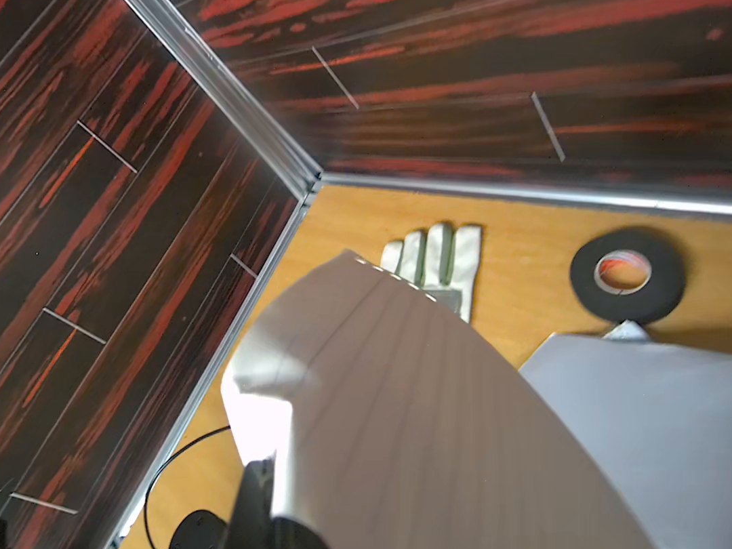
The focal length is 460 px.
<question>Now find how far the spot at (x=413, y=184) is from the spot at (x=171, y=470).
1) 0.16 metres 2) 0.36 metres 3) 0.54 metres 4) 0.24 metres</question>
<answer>3) 0.54 metres</answer>
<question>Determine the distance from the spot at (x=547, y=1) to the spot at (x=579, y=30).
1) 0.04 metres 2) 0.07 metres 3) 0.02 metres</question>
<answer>1) 0.04 metres</answer>
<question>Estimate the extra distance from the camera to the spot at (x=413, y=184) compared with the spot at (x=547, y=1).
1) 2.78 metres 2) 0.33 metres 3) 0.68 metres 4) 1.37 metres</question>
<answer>2) 0.33 metres</answer>
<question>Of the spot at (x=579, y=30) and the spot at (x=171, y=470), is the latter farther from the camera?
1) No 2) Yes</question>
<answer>2) Yes</answer>
